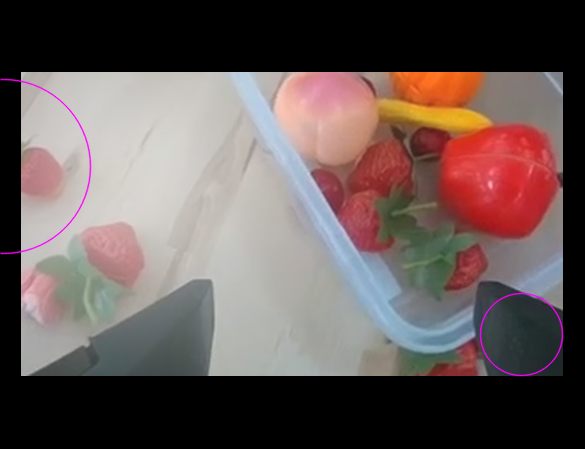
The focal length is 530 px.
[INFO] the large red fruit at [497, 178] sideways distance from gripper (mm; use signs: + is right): 86
